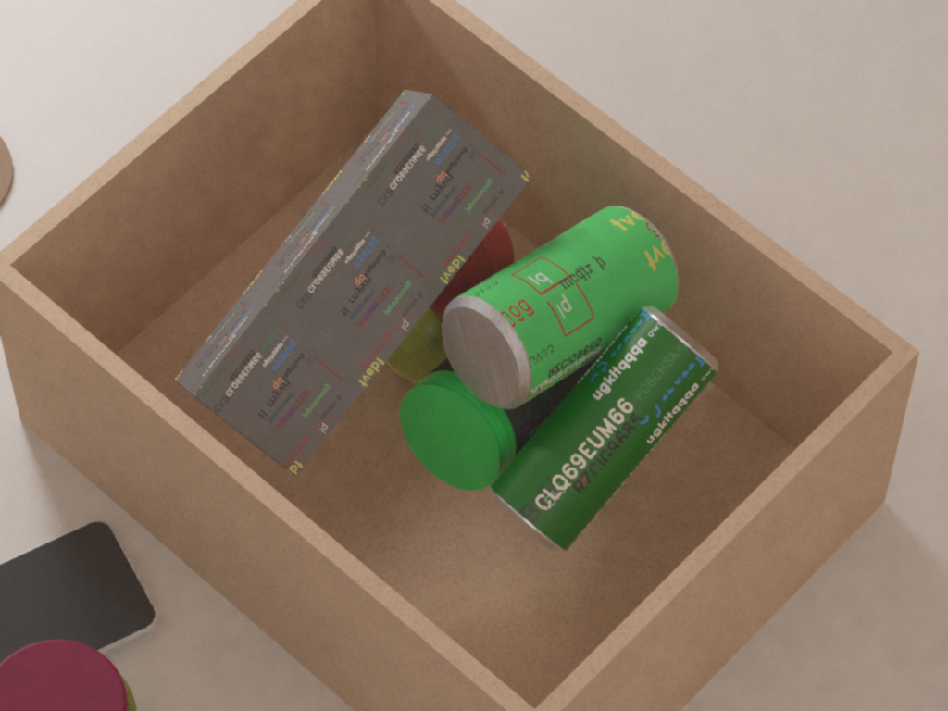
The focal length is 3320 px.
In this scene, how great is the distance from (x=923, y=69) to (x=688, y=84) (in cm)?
14.6

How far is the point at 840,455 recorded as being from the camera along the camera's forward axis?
175.4 centimetres

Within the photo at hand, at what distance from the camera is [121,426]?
1.788 meters

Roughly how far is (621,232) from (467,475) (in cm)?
15.6

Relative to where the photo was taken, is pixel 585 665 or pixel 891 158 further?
pixel 891 158

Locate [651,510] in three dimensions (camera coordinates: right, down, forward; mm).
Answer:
(101, 88, 1889)

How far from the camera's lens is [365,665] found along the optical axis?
5.777 feet

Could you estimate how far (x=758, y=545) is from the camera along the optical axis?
68.54 inches

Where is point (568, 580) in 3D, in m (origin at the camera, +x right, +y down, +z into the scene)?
(0.053, 0.126, 1.867)

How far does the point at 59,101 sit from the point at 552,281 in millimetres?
432

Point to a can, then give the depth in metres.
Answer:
(603, 430), 1.738 metres

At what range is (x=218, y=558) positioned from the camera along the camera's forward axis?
1822 millimetres

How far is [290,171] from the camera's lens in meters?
1.969

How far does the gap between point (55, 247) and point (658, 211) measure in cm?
33.2

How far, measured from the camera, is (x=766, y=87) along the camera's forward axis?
6.693 ft

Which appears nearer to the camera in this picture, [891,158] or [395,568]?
[395,568]

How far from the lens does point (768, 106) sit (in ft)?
6.669
